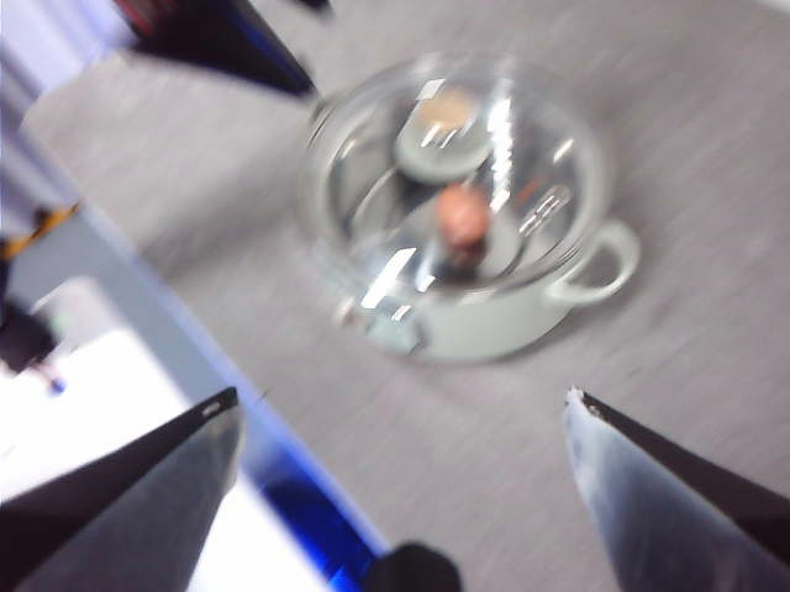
the lid at [440, 173] left/right of gripper	Right
fingertips to the lid at [440, 173] along approach axis	28.6 centimeters
forward gap from fingertips along the gripper's axis to the brown egg at [462, 206]	36.2 centimeters
the brown egg at [462, 206] lateral side relative to the gripper	Right
